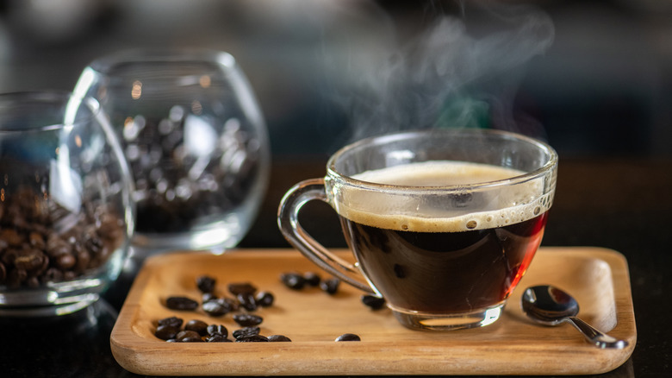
Which is closer to the camera if you compare the round glass bowl at (185,145) and the metal spoon at (563,312)?
the metal spoon
As seen in the photo, which lies farther from the camera: the point at (364,324) or the point at (590,179)?
the point at (590,179)
How far apart, point to point, are the metal spoon at (563,312) and the glass coffee mug at (433,220)? [inches] No need to be exact.
3 inches
How far back from the lens is the wooden tray at (373,325)? [inches] No need to be exact.
21 inches
Let me know the depth of the glass coffee mug at (433,220). [inches] No need to be exact.
19 inches
